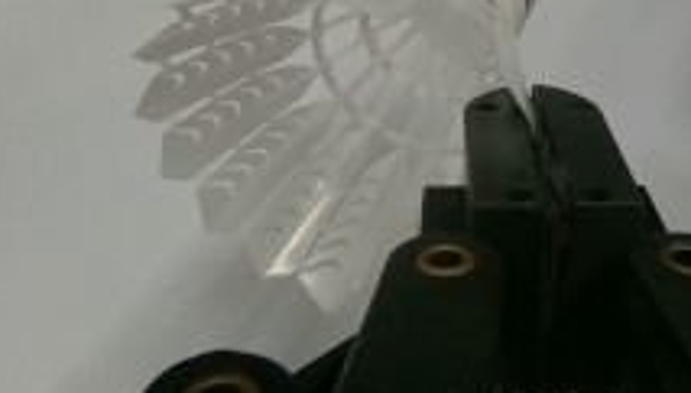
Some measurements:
[INFO] sensor-to-pixel [660, 63] distance (centimeters): 22
[INFO] deeper object, pixel [40, 92] vs pixel [656, 303]: pixel [40, 92]
[INFO] shallower of pixel [261, 170] and pixel [105, 167]: pixel [261, 170]
[INFO] pixel [650, 1] camera depth (centimeters): 23
